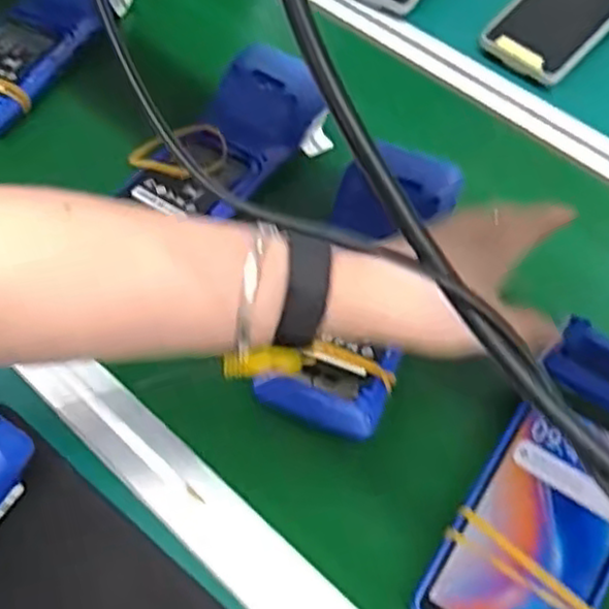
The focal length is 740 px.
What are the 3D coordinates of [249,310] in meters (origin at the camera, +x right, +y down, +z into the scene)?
(-0.027, 0.002, 0.341)

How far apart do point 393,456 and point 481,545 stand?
0.235 ft

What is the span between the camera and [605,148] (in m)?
0.661

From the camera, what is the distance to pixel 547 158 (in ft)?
2.175

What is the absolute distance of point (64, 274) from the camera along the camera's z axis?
0.306m

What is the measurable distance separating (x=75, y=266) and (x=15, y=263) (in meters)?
0.025

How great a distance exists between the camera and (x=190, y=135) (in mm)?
570

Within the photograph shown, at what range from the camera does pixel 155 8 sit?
2.183 ft

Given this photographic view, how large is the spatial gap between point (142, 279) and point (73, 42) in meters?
0.380

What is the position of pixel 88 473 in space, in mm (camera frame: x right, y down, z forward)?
(-127, 97, 421)

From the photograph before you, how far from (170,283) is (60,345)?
0.060m

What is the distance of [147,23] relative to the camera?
668 millimetres

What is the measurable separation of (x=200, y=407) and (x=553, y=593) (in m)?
0.219

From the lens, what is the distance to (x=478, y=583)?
40.9 centimetres

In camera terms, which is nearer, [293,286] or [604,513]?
[293,286]

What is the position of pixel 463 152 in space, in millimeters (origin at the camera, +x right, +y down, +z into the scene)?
(142, -140, 695)

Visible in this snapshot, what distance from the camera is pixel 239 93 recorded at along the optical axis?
0.579 metres

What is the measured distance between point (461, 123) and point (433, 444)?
0.349 meters

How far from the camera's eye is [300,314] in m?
0.340
